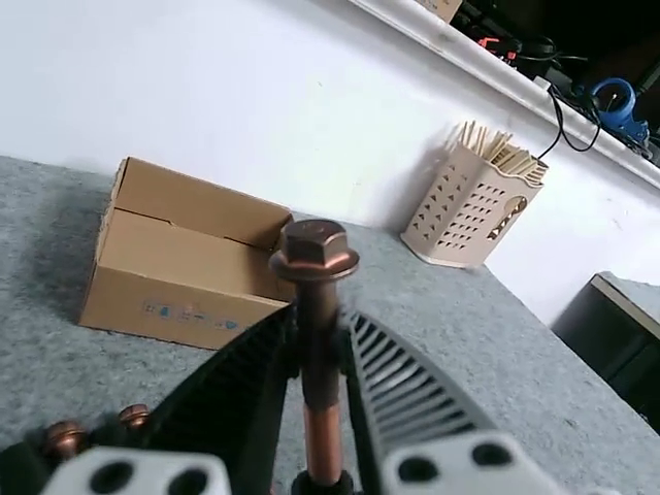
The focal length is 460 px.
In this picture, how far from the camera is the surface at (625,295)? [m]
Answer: 1.13
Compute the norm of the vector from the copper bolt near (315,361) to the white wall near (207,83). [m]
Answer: 0.39
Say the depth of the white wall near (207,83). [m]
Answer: 0.44
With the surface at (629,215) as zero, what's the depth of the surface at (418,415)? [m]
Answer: -0.93
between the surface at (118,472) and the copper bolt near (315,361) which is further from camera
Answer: copper bolt near (315,361)
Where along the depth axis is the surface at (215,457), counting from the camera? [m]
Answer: 0.08
